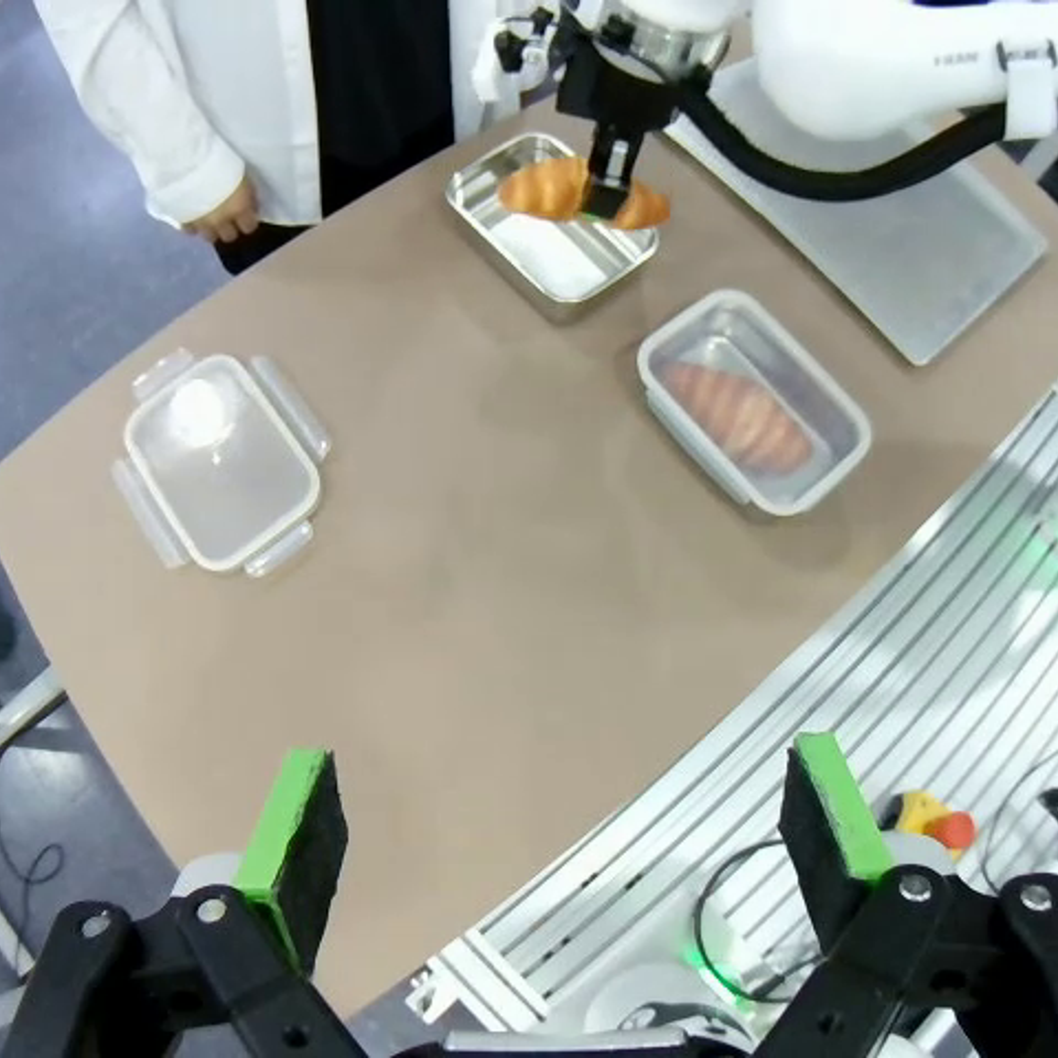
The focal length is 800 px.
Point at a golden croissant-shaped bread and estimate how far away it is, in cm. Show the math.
Pixel: (737, 413)
Edge pixels: (690, 365), (793, 468)
Size in pixels = √((793 − 690)² + (468 − 365)²) = 146 px
Actual size ≈ 12.9 cm
Distance from the camera = focal length × actual size ÷ size in pixels = 800 × 12.9 ÷ 146 = 70.7 cm
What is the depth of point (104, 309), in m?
1.63
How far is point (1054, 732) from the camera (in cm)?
78.6
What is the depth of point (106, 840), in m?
1.33
